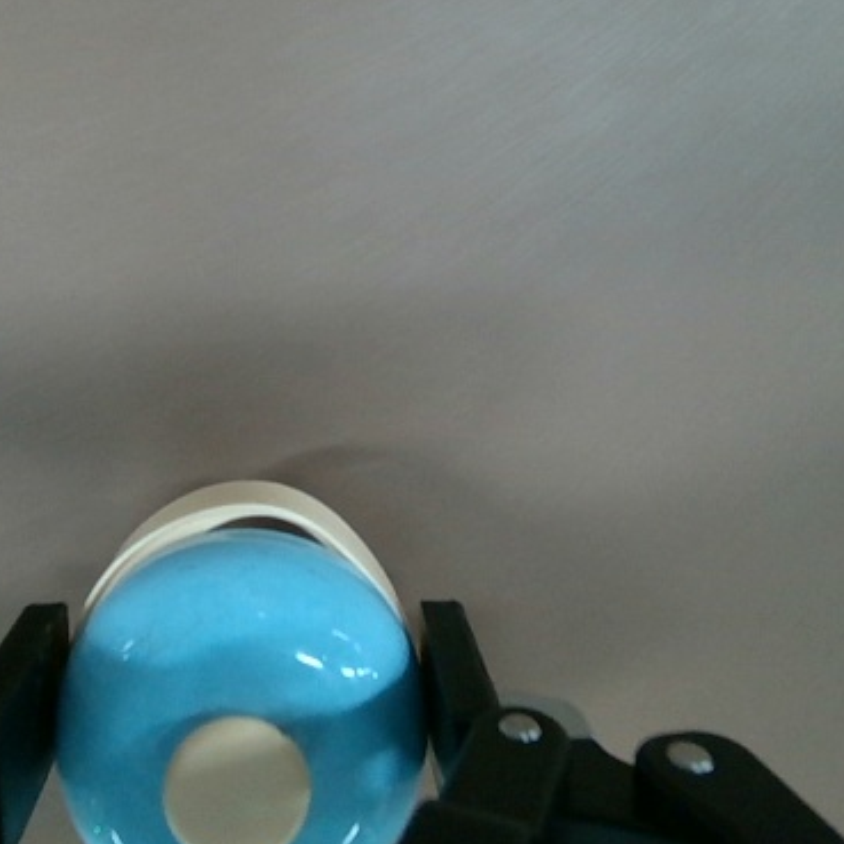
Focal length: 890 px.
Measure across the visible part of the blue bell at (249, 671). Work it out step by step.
True size ≈ 5.2 cm
Edge pixels: (67, 671), (419, 671)
Apparent size = 419 − 67 = 352 px
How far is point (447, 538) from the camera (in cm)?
18.3
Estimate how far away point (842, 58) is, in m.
0.172
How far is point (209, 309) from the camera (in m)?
0.181
